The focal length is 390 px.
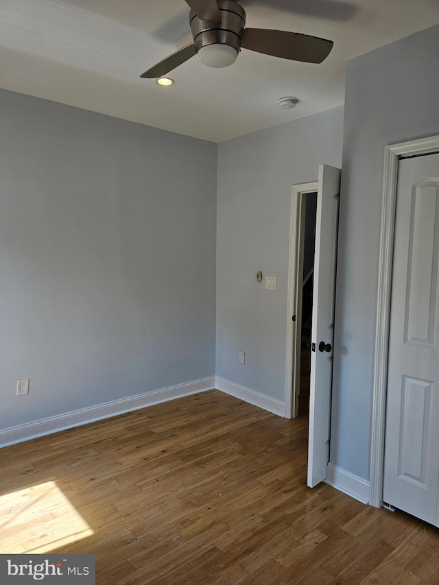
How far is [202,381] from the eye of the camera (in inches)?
167

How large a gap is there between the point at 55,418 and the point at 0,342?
0.78 m

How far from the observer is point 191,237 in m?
4.00

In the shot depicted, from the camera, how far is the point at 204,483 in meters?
2.57

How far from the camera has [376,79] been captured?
221 centimetres

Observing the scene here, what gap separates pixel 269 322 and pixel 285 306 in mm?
257

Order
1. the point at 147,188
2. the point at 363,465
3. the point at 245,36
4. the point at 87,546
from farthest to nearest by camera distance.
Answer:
the point at 147,188 > the point at 363,465 > the point at 87,546 > the point at 245,36

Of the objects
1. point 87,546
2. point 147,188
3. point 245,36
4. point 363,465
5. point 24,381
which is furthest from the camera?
point 147,188

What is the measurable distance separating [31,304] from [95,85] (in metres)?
1.66

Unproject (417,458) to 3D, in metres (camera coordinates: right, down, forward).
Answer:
(1.10, 0.92, 2.18)

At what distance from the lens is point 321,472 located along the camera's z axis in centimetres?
256

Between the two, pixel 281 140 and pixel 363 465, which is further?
pixel 281 140

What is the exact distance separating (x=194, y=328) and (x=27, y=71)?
2.61 m

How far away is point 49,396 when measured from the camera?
3.19m

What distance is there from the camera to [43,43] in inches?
84.6

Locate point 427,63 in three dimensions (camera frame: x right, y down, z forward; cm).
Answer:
(107, -118, 201)

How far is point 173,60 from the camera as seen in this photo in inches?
72.0

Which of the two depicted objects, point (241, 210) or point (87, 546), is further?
point (241, 210)

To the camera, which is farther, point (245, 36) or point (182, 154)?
point (182, 154)

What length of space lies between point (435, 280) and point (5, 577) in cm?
252

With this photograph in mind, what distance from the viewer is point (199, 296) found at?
13.6 feet

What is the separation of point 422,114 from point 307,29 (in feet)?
2.42

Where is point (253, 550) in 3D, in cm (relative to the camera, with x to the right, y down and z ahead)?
(17, 131, 199)
